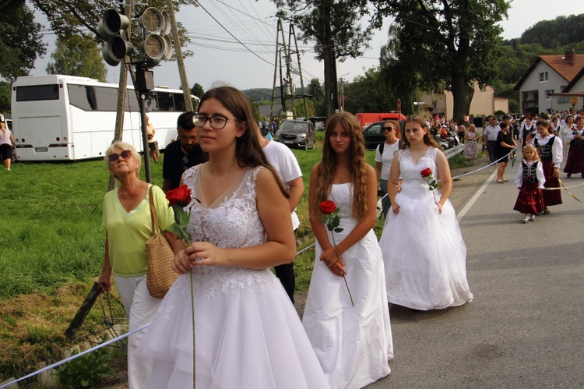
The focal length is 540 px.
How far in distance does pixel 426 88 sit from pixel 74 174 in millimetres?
34668

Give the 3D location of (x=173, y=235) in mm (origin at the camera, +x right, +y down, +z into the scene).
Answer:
(-835, 290, 3807)

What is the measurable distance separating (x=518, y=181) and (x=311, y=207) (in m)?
8.09

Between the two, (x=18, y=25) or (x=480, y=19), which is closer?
(x=480, y=19)

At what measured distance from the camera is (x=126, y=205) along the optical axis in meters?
3.98

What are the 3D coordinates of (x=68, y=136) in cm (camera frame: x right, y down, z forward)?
(-898, -232, 2178)

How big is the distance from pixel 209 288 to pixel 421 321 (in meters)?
3.41

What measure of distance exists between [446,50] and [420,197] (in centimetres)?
4000

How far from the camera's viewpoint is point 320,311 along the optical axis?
401 centimetres

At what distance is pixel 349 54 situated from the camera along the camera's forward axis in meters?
39.1

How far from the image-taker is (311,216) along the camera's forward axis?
4.40m

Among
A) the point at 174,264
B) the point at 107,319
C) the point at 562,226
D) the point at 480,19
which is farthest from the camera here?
the point at 480,19

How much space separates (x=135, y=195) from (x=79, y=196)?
9605mm

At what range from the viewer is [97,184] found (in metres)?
15.1

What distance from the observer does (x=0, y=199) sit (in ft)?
41.1

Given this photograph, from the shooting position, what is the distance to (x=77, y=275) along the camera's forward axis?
6250 mm

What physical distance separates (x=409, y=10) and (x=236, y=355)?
43.7 meters

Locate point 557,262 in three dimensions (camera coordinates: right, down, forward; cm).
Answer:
(354, 90, 723)

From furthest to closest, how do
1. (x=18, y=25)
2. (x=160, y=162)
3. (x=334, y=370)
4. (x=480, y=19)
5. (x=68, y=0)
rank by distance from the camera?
1. (x=18, y=25)
2. (x=480, y=19)
3. (x=160, y=162)
4. (x=68, y=0)
5. (x=334, y=370)

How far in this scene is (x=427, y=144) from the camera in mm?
6293

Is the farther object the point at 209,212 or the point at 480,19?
the point at 480,19

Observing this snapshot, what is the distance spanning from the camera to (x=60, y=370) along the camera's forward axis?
13.7ft
